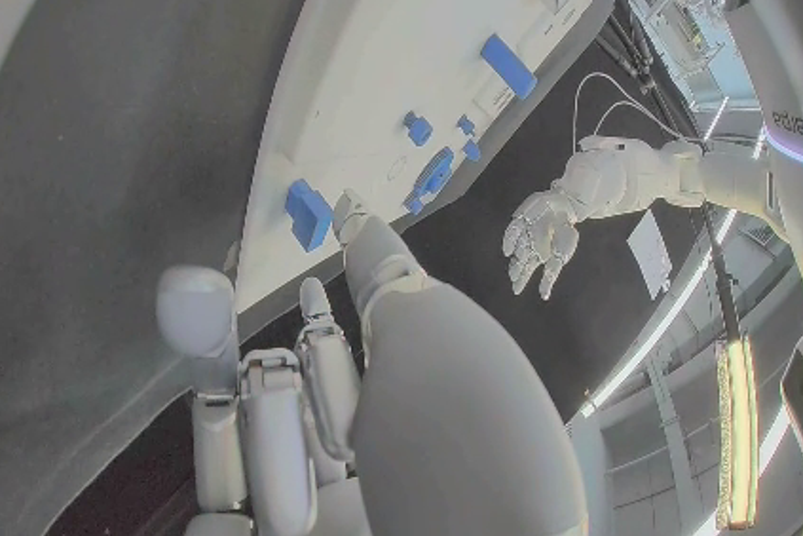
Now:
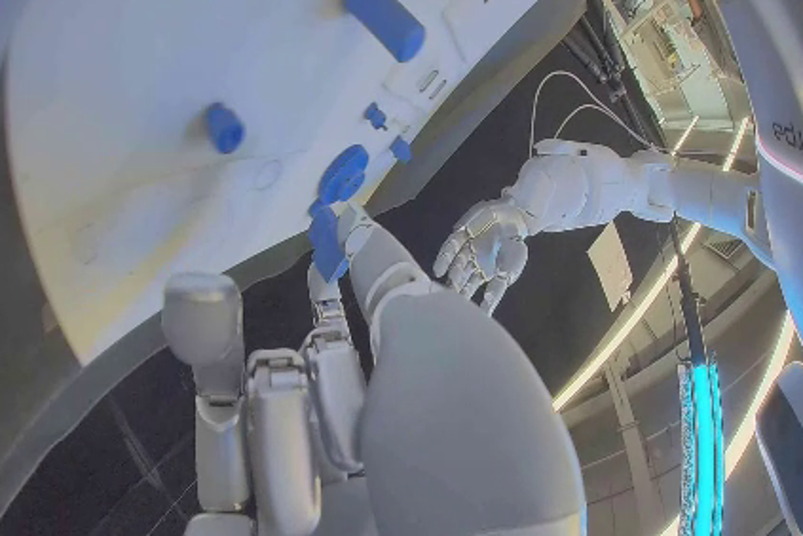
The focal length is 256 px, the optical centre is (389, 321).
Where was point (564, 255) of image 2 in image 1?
[607, 243]
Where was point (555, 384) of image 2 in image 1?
[599, 378]
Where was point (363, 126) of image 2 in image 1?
[456, 132]
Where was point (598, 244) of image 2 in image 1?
[638, 232]
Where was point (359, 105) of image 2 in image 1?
[457, 116]
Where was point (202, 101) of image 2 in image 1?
[407, 107]
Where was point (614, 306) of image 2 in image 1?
[654, 295]
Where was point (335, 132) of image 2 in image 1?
[438, 136]
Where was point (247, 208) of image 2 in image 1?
[377, 193]
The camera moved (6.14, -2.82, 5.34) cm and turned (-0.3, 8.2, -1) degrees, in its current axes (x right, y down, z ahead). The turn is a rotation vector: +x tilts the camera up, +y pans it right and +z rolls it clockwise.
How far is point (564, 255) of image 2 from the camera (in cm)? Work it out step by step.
Same point in image 1: (607, 243)
Lens distortion: too large to triangulate
Depth ≈ 97.4 cm
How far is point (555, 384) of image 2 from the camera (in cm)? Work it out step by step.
Same point in image 1: (599, 378)
Lens distortion: too large to triangulate
Depth ≈ 108.5 cm
